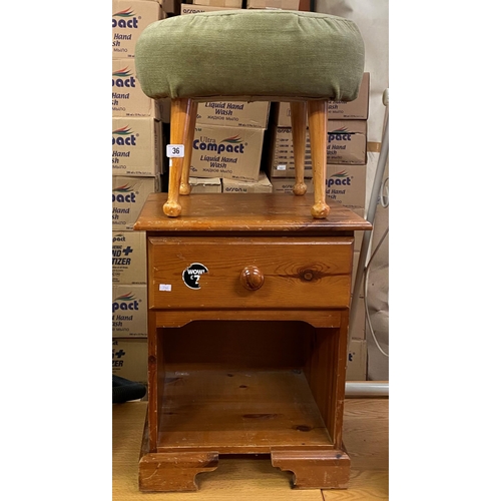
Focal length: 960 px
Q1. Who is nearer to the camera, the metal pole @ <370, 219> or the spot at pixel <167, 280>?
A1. The spot at pixel <167, 280> sits closer.

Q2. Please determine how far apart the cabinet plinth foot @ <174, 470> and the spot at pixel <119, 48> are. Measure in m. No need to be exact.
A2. Just about 1.1 m.

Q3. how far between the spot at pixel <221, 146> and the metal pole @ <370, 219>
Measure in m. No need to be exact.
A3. That's roughly 0.5 m.

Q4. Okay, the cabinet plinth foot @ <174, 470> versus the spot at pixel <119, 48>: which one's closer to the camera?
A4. It looks like the cabinet plinth foot @ <174, 470> is nearer.

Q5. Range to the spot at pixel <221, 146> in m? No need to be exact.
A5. Maybe 2.5 m.

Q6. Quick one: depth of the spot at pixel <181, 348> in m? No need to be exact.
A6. Looks like 2.4 m.

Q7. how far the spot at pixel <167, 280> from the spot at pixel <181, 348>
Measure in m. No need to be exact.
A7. About 0.5 m.

